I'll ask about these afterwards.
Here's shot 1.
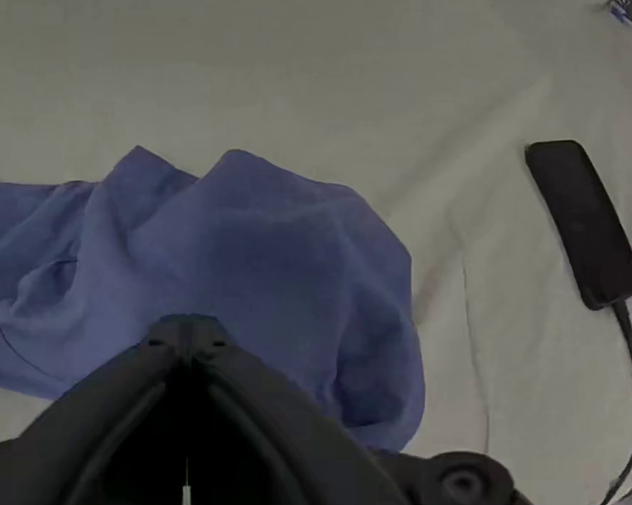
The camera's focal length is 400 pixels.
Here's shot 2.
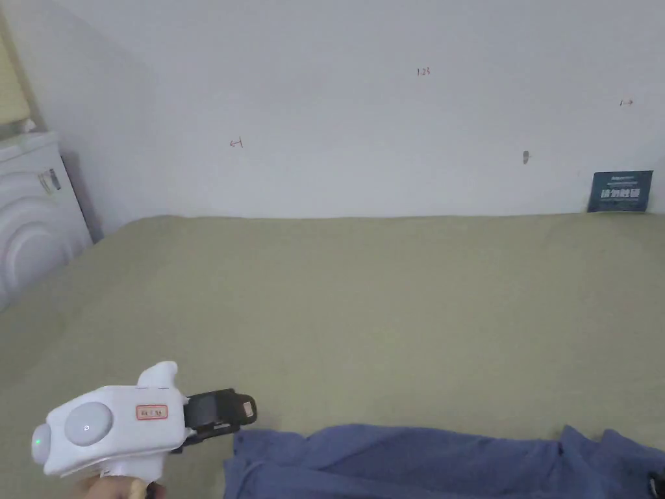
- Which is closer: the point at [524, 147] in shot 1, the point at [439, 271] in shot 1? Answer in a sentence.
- That's the point at [439, 271] in shot 1.
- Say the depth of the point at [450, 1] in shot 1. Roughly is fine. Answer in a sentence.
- It's roughly 42 cm from the lens.
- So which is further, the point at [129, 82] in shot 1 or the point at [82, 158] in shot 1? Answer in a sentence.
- The point at [129, 82] in shot 1 is the farther one.
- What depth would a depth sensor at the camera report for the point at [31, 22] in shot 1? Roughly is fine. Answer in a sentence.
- That's 30 cm.
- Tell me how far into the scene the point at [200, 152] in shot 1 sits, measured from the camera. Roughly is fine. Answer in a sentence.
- Its depth is about 26 cm.
